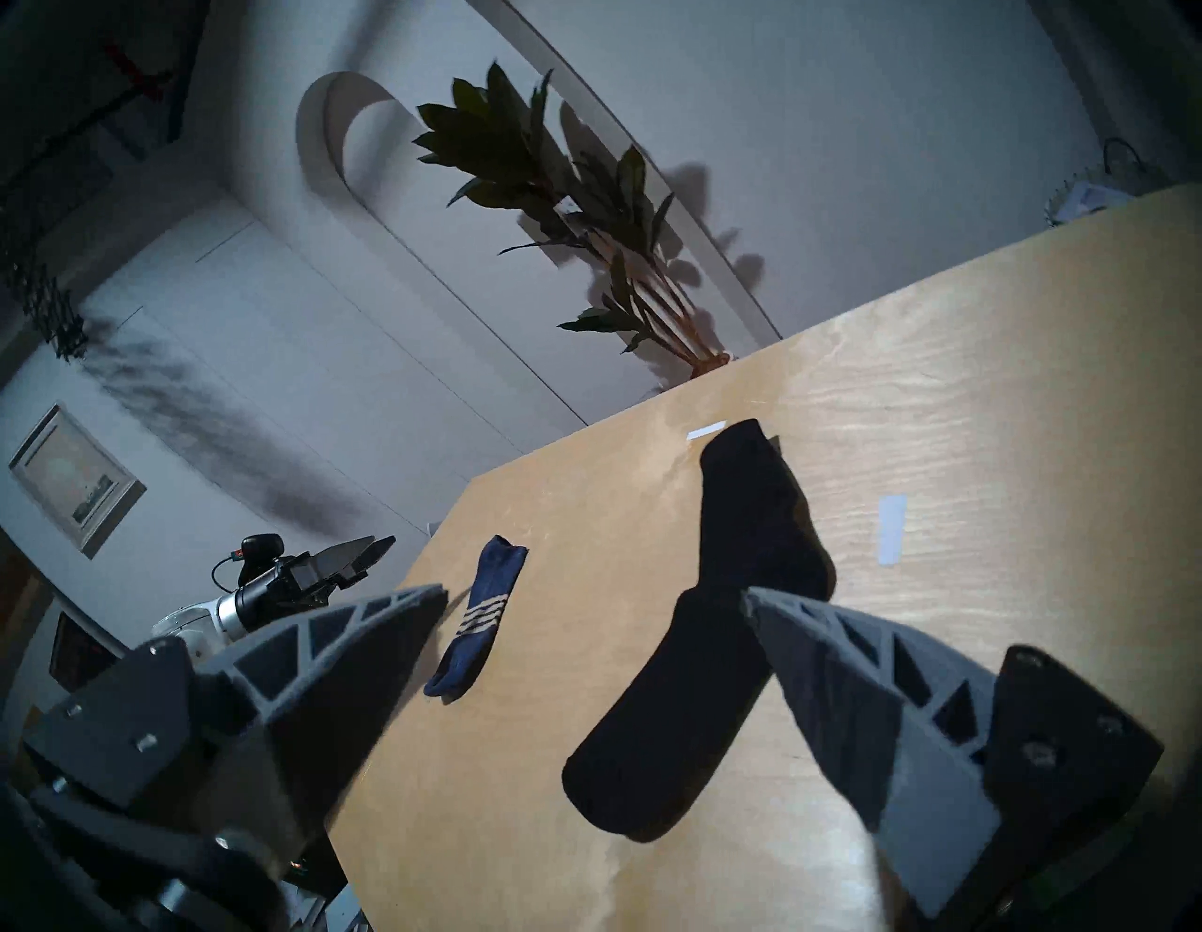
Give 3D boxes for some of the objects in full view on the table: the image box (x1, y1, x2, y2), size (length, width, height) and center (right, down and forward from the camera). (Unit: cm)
1. black sock: [562, 420, 833, 841]; [27.2, 11.0, 2.4]; [7.3, 8.3, 27.0] cm

